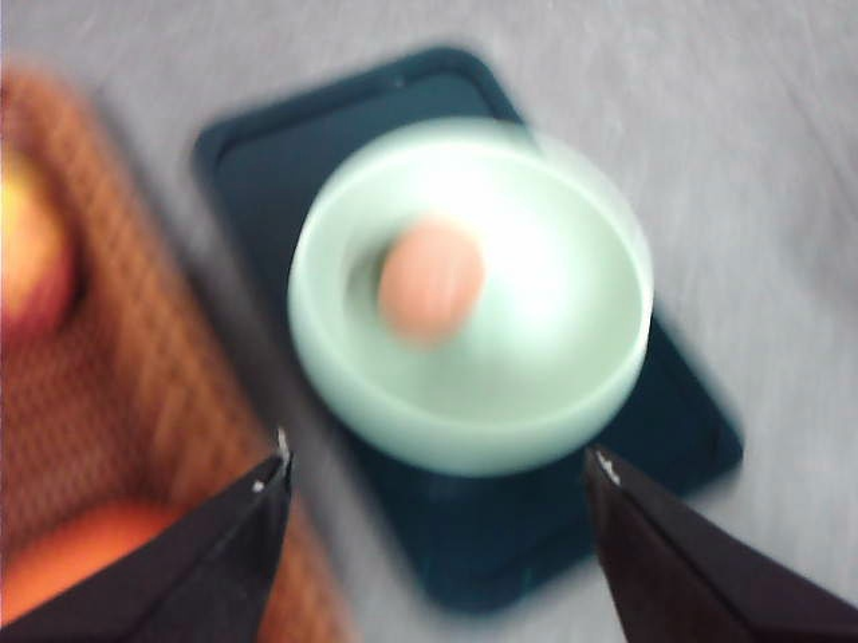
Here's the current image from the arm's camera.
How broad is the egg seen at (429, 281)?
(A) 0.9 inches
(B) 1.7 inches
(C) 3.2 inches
(B)

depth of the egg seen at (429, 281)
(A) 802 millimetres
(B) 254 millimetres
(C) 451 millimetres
(B)

